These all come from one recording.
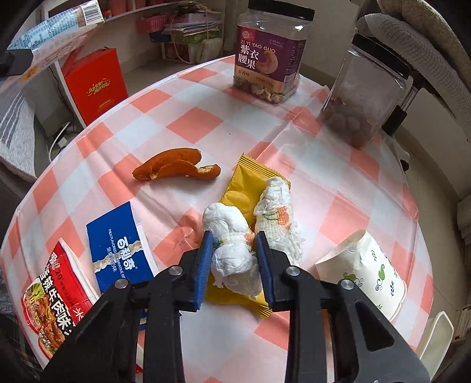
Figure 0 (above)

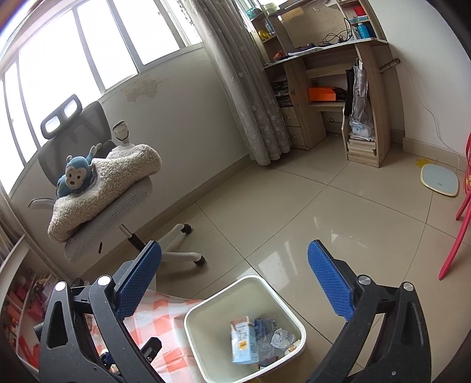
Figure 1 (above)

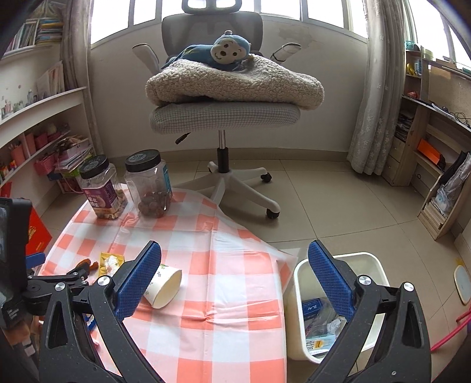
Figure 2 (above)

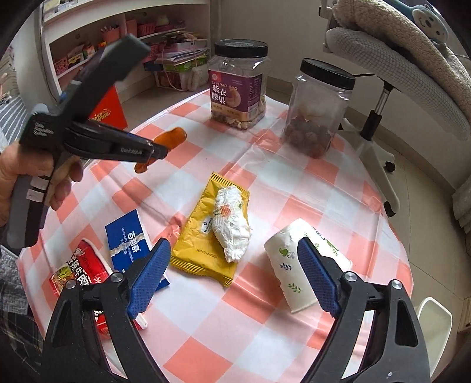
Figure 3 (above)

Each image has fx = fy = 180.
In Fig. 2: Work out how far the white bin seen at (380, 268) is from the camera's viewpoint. 293 mm
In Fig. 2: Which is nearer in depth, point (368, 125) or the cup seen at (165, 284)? the cup seen at (165, 284)
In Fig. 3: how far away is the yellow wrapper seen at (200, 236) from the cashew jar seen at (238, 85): 243 mm
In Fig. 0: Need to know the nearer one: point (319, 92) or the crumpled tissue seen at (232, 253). the crumpled tissue seen at (232, 253)
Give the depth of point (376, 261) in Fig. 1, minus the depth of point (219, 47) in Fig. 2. 76 mm
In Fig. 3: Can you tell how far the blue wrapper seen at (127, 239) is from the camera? 191 mm
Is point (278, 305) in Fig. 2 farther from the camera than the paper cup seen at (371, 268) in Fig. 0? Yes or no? yes
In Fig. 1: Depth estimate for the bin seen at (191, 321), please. 358 mm
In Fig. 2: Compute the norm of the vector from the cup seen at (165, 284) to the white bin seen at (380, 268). 454 mm
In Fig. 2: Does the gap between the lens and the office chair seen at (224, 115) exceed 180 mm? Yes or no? yes
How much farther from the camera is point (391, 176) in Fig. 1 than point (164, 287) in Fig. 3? 551 mm
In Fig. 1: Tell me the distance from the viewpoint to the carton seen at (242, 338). 314 mm
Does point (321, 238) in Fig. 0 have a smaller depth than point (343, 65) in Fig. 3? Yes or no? yes
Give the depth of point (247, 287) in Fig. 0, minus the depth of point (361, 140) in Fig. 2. -915 mm
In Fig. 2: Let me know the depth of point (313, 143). 1294 mm
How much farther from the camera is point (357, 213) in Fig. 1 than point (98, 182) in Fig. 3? 429 mm
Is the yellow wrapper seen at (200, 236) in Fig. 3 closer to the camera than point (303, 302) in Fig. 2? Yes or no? yes
